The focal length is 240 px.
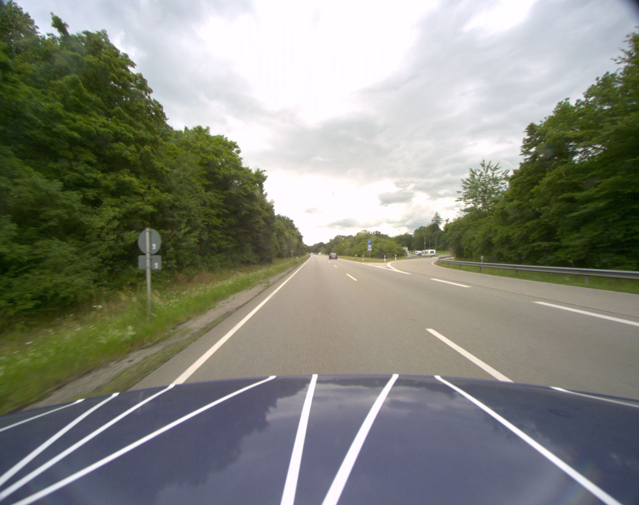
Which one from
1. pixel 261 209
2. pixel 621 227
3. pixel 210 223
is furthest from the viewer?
pixel 261 209

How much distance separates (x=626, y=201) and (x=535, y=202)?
3.80 metres

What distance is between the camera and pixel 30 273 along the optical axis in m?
6.44

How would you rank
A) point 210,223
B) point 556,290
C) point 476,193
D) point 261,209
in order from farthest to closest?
1. point 476,193
2. point 261,209
3. point 210,223
4. point 556,290

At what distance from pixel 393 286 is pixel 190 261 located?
10918 millimetres

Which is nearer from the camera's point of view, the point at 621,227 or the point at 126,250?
the point at 126,250

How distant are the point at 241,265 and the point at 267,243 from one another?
6760 mm

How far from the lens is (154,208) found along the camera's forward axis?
10.7 metres

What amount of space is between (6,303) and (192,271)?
326 inches

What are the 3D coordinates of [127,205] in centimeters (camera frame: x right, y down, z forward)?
(-841, -202, 1026)

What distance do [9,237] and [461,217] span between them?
39.1 metres

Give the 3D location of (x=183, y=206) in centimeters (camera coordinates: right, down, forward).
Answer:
(-702, -235, 1216)

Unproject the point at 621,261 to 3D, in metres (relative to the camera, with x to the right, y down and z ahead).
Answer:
(14.40, 0.47, 11.67)

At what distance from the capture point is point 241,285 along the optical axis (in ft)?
37.5

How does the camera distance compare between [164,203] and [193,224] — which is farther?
[193,224]

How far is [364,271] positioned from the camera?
764 inches

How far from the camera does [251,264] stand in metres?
24.3

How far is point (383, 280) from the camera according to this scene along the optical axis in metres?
13.3

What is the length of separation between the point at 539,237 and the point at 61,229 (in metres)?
24.4

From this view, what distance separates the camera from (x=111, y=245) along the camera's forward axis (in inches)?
328

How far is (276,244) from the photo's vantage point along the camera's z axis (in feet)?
126

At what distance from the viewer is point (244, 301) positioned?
8.82 meters

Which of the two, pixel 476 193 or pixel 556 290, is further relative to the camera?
pixel 476 193
